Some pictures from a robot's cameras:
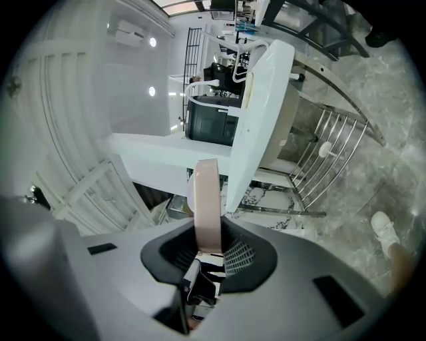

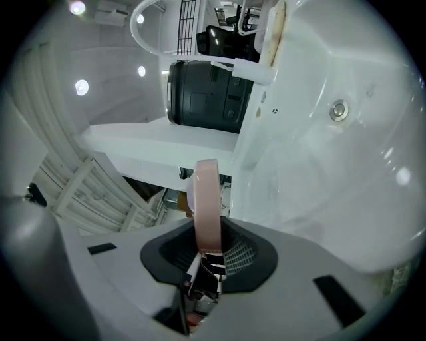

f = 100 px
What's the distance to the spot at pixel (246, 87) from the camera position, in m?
0.55 m.
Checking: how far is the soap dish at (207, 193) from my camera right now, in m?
0.10 m.
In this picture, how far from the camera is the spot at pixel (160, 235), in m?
0.06 m.
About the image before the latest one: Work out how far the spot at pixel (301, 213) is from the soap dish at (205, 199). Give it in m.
0.81 m.
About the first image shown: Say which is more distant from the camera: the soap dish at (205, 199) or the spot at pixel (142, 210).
The spot at pixel (142, 210).
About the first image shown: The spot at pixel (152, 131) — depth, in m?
4.74 m.
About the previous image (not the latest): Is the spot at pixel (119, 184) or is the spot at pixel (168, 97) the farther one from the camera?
The spot at pixel (168, 97).
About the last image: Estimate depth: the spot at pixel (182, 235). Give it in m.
0.07 m.
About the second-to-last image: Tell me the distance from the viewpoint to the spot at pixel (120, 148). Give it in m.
1.02 m.
